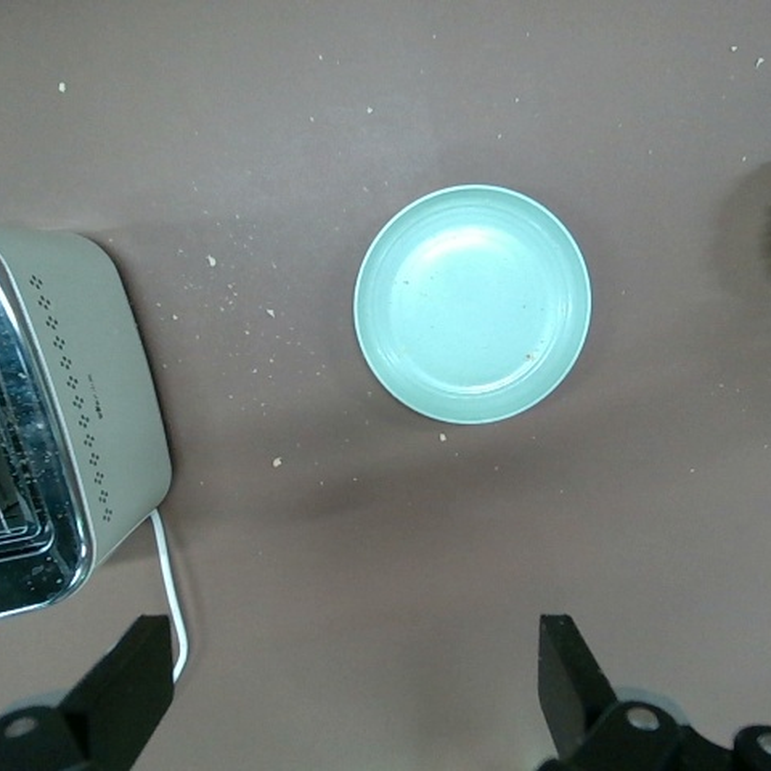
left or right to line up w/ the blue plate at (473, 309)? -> right
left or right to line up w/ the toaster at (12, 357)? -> left
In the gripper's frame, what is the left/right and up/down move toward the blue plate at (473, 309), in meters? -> 0.075 to the right, then 0.101 up
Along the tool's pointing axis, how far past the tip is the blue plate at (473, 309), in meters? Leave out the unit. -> 0.385
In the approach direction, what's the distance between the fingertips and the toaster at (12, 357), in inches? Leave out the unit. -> 8.0
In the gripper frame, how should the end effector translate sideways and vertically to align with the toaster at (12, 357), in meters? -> 0.215 to the left, then 0.065 up
